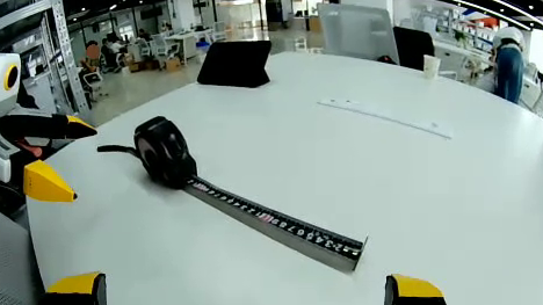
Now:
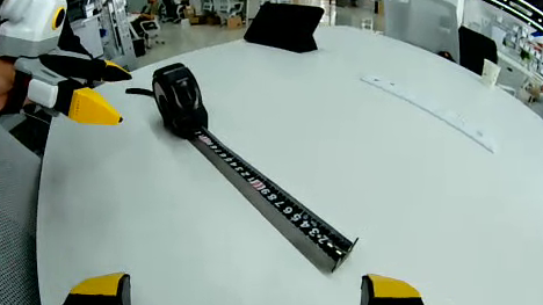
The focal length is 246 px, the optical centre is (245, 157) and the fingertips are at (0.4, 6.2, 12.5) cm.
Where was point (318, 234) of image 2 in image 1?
[333, 244]
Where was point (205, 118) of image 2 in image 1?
[194, 166]
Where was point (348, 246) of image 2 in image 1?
[360, 246]
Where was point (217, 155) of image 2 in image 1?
[217, 199]
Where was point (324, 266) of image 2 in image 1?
[345, 267]
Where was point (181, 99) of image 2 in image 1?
[171, 151]
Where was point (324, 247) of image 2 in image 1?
[342, 252]
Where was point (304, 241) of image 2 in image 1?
[323, 253]
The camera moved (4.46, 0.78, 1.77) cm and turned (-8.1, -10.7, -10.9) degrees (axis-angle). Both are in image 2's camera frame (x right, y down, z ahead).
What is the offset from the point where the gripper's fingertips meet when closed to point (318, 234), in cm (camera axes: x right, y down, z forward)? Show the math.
Match in image 1: (333, 244)
Lens distortion: large, but it mostly cancels out here
Without the rotation = (333, 244) rotated by (8.1, 10.7, 10.9) degrees = (367, 232)
Shift in x = 367 − 318 = 49 px
Pixels from centre = 367 − 245 = 122 px
Depth = (focal length × move right − pixels from centre × move ahead) ÷ shift = (246 × 4.46 − 122 × 1.77) ÷ 49 = (1097.16 − 215.94) ÷ 49 = 881.22 ÷ 49 = 18.0 cm
Right of the camera ≈ 5.7 cm
Down from the camera ≈ 6.1 cm
From the fingertips = (right, down, depth) − fingertips = (5.7, 6.1, 18.0) − (0.4, 6.2, 12.5) = (5.3, -0.1, 5.5) cm
Would the fingertips close on that exact spot? no
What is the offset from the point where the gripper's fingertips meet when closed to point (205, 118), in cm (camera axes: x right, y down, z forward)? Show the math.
Match in image 1: (194, 166)
Lens distortion: small
Without the rotation = (194, 166) rotated by (8.1, 10.7, 10.9) degrees = (243, 126)
Shift in x = 243 − 205 = 38 px
Pixels from centre = 243 − 245 = -2 px
Depth = (focal length × move right − pixels from centre × move ahead) ÷ shift = (246 × 4.46 − (-2) × 1.77) ÷ 38 = (1097.16 − (-3.54)) ÷ 38 = 1100.7 ÷ 38 = 29.0 cm
Right of the camera = (x − centre x) × depth ÷ focal length = (205 − 245) × 29.0 ÷ 246 = -4.7 cm
Down from the camera = (y − centre y) × depth ÷ focal length = (118 − 157) × 29.0 ÷ 246 = -4.6 cm
From the fingertips = (right, down, depth) − fingertips = (-4.7, -4.6, 29.0) − (0.4, 6.2, 12.5) = (-5.1, -10.8, 16.5) cm
Would the fingertips close on that exact spot? no
